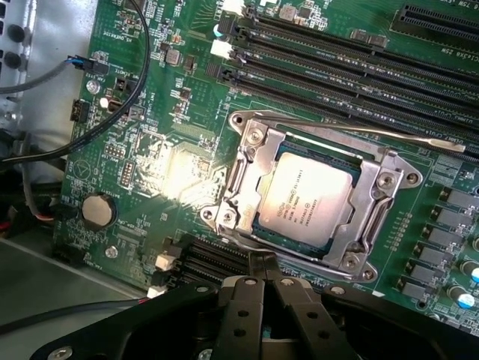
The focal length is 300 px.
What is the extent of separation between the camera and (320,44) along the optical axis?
0.143 meters

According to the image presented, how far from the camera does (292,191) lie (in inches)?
5.98

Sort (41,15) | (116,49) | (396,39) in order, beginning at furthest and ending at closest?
(41,15), (116,49), (396,39)

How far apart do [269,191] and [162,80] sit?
85mm

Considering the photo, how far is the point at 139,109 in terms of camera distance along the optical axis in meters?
0.168

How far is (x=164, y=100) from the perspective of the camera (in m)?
0.164

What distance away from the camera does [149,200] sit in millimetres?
176

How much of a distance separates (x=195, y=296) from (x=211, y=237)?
75 millimetres

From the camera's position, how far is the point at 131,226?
18.2 centimetres

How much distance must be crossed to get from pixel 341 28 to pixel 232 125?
72 mm

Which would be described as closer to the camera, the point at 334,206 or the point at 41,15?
the point at 334,206

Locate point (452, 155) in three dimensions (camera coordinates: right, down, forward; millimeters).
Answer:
(103, -13, 141)

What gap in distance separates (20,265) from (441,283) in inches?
9.42

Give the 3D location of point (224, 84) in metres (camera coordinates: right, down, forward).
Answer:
(-0.008, -0.053, 0.157)

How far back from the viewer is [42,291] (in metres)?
0.164

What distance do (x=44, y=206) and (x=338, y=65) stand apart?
6.96 inches

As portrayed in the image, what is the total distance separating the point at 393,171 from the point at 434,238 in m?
0.039

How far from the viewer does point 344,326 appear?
0.320ft

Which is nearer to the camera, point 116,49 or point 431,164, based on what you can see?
point 431,164

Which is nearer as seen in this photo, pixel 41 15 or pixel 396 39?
pixel 396 39

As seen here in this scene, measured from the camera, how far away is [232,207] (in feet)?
0.532

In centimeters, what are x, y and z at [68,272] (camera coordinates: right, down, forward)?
(-10.8, 5.6, 18.5)

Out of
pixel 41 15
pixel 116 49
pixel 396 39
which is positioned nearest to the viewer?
pixel 396 39
